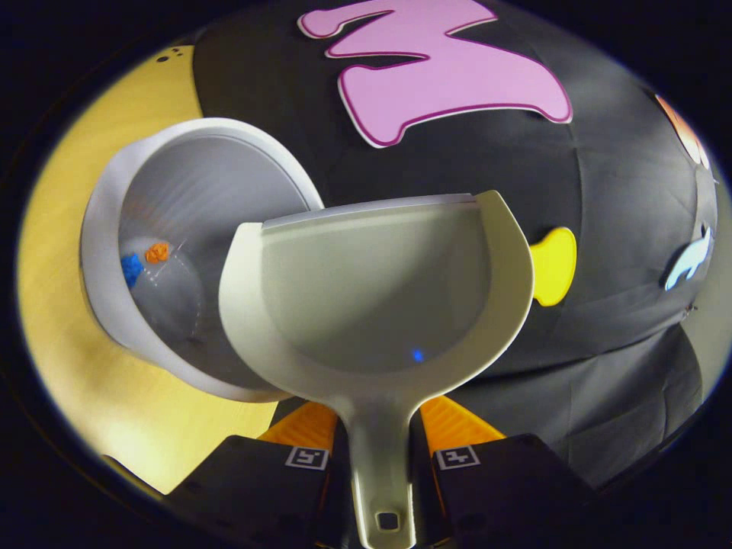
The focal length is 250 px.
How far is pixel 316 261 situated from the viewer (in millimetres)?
164

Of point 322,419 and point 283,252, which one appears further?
point 283,252

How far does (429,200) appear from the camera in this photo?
0.157m

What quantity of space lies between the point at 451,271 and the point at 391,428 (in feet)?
0.361

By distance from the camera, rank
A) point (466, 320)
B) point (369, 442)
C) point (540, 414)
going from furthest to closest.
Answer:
1. point (540, 414)
2. point (466, 320)
3. point (369, 442)

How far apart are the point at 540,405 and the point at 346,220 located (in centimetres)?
81.1

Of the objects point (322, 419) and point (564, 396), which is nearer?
point (322, 419)

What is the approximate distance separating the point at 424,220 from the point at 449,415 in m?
0.132

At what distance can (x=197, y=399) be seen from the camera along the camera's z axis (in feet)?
0.948

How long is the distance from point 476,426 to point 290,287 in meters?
0.147

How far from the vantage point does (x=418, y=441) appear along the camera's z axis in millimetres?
76

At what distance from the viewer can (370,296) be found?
6.13 inches

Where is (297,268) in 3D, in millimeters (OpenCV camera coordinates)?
(-48, -5, 166)

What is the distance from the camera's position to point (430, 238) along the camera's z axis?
0.154 meters

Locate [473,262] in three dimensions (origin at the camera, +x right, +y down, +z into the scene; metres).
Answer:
(0.070, -0.009, 0.147)

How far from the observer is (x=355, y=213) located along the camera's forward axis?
162 millimetres

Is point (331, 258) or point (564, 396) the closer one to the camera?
point (331, 258)

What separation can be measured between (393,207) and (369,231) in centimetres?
2.5

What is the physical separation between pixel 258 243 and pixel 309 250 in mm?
43

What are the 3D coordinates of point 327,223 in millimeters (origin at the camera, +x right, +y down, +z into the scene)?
(-27, -40, 164)

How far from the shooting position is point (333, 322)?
15.6cm

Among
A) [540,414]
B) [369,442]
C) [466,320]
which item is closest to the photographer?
[369,442]

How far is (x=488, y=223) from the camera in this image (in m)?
0.149
